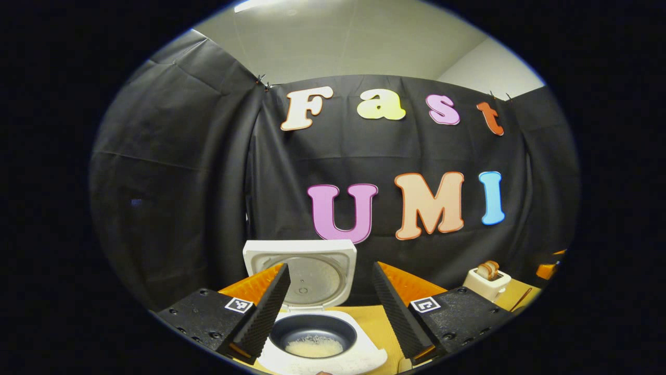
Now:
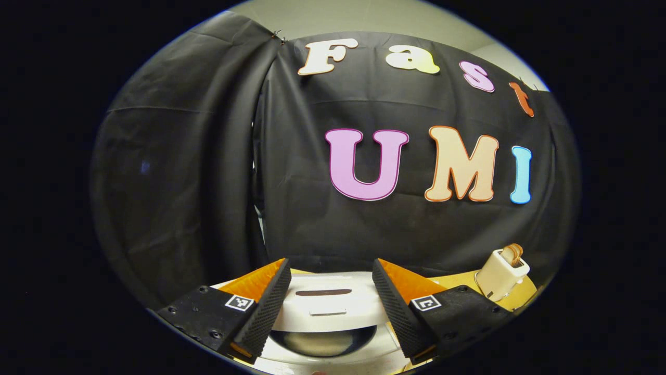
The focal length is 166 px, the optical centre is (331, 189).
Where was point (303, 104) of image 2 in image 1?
[288, 156]
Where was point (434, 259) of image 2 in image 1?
hidden
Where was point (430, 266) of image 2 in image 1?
hidden
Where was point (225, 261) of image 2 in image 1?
hidden
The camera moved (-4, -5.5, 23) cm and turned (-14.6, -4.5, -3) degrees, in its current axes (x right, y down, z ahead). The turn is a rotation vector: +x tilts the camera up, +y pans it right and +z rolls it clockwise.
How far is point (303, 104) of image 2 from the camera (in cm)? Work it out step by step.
Match in image 1: (288, 156)
Lens distortion: too large to triangulate
Estimated depth ≈ 52.0 cm
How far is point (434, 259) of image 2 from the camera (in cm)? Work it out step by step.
Match in image 1: hidden, so can't triangulate
Estimated depth ≈ 48.1 cm
